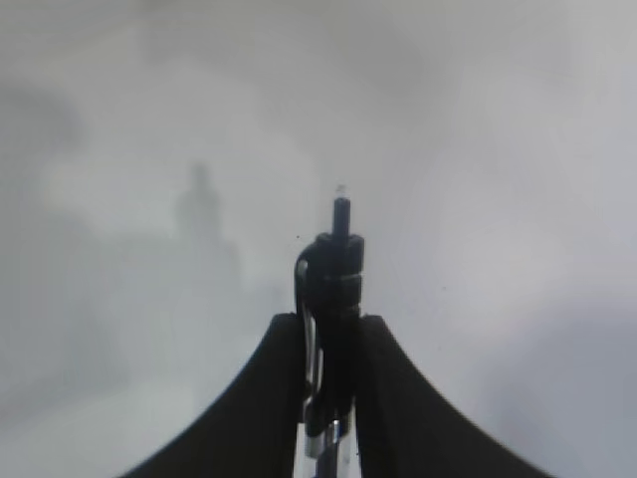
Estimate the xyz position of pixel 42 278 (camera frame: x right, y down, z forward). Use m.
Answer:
(-0.111, 0.023, 0.198)

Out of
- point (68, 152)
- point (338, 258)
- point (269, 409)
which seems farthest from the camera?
point (68, 152)

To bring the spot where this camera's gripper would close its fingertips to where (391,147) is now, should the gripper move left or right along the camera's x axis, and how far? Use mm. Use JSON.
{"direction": "right", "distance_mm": 28}

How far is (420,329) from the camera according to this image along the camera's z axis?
0.684ft

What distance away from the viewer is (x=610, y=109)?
0.21 m

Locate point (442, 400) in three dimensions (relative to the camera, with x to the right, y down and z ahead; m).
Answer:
(0.021, 0.030, 0.082)

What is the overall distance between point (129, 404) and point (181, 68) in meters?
0.14

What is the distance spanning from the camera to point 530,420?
21.3cm

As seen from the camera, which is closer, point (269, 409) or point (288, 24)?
point (269, 409)

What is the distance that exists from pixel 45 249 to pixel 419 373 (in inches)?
6.61

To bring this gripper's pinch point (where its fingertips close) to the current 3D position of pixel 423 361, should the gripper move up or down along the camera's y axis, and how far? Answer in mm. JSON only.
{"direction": "down", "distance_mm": 28}

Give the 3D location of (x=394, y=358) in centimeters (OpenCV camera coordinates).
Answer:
(1.5, 2.7, 9.6)

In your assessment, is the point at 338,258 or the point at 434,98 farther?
the point at 434,98

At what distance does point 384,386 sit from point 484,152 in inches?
5.76

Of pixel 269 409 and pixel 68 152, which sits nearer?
pixel 269 409

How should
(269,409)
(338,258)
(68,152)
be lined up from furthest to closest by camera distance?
(68,152) > (338,258) > (269,409)

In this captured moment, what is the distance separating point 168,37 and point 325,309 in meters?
0.14

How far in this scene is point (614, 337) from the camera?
214 mm

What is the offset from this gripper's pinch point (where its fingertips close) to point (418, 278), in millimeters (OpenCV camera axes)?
(40, -8, 87)

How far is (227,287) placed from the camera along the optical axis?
202 mm

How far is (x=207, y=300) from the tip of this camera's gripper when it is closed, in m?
0.10

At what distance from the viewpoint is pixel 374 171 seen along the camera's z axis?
204 mm

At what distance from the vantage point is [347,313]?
0.363 feet

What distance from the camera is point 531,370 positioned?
0.21 m

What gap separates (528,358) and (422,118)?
0.369 feet

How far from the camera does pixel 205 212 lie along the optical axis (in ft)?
0.66

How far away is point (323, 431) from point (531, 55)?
0.17 metres
